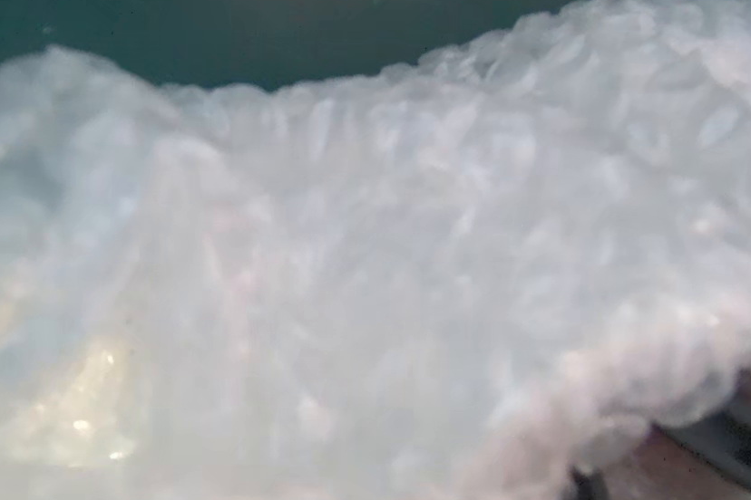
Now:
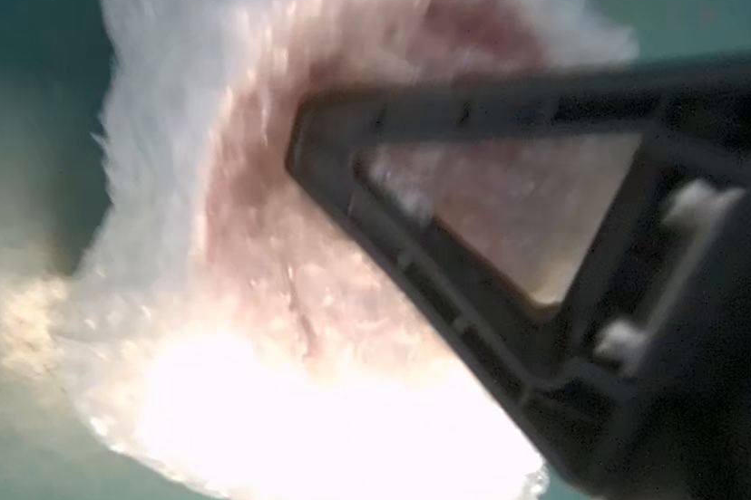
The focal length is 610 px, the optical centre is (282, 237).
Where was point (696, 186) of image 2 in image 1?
moved
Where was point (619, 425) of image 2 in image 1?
moved
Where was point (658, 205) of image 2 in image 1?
moved
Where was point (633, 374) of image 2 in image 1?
moved
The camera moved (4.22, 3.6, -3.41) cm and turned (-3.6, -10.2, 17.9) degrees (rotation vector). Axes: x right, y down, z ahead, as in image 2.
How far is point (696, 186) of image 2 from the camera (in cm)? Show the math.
Same point in image 1: it moved, so can't triangulate
Estimated depth ≈ 8.6 cm
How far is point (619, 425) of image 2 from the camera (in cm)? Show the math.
Same point in image 1: it moved, so can't triangulate
Estimated depth ≈ 9.2 cm
